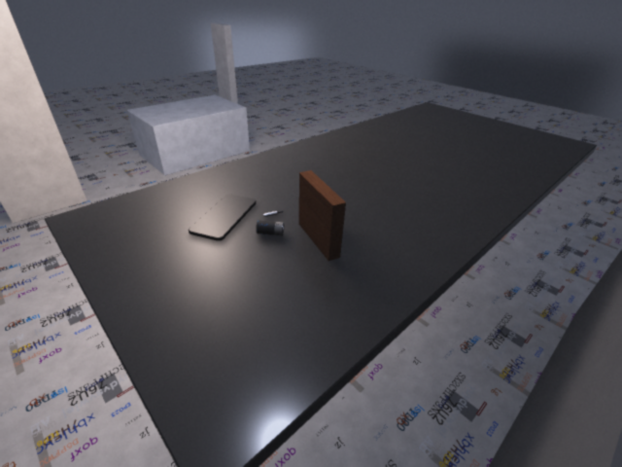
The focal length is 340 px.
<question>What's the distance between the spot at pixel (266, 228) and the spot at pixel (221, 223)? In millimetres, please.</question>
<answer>99</answer>
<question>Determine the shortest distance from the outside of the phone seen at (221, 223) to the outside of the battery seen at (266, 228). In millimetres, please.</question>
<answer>47</answer>
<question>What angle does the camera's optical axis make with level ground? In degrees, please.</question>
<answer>36</answer>
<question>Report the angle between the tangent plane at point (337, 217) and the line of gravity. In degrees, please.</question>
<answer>0</answer>
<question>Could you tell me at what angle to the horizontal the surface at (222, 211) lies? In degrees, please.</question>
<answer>0</answer>
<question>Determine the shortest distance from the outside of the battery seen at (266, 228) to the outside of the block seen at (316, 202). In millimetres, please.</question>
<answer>36</answer>
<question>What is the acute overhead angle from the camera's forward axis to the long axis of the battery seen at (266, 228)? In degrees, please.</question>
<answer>86</answer>
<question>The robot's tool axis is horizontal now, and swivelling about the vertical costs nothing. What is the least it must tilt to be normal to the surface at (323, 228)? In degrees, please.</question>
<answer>0</answer>
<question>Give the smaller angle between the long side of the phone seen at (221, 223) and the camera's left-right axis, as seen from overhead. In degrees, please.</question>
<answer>72</answer>
